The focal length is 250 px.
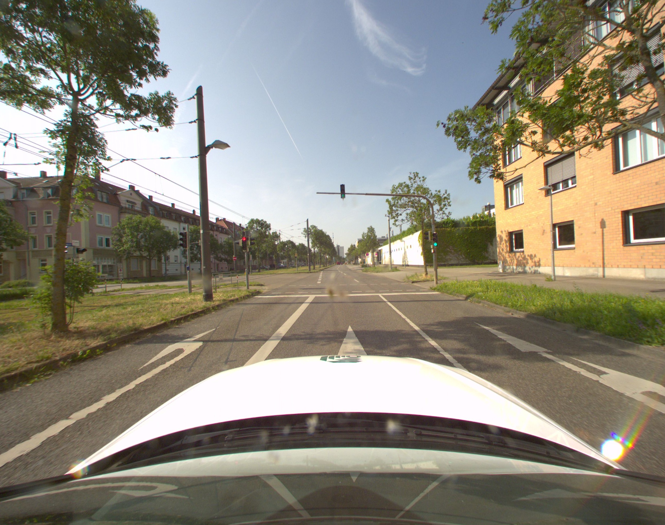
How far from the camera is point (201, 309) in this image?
7.87 m

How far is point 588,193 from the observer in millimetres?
12594

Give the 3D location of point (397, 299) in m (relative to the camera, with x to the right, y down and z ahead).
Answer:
(2.40, 1.52, 9.85)

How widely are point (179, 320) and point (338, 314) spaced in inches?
169

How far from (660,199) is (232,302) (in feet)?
56.7

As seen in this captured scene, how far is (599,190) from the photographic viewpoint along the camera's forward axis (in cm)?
1206

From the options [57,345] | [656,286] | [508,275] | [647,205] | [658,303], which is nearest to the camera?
[57,345]

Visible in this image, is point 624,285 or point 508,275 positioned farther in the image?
point 508,275

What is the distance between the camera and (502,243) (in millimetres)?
19546

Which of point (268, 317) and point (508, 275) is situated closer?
point (268, 317)

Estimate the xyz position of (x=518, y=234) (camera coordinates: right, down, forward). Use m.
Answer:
(13.64, -1.96, 18.69)

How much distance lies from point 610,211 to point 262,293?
681 inches

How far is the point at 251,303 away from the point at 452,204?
13.8 m

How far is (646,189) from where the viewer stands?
401 inches

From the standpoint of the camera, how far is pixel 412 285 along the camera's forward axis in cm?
1538

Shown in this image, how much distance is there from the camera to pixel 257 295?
12023 mm

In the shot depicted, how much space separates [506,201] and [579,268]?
7.49m

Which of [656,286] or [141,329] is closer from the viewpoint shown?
[141,329]

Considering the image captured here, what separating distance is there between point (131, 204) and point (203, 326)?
52.5 m

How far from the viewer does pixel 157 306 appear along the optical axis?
28.9 feet

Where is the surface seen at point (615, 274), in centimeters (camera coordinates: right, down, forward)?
(1289, 62, 1151)

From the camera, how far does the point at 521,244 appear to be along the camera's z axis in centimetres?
1897

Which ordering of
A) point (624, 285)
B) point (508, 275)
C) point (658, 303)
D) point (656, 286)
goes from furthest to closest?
point (508, 275), point (624, 285), point (656, 286), point (658, 303)
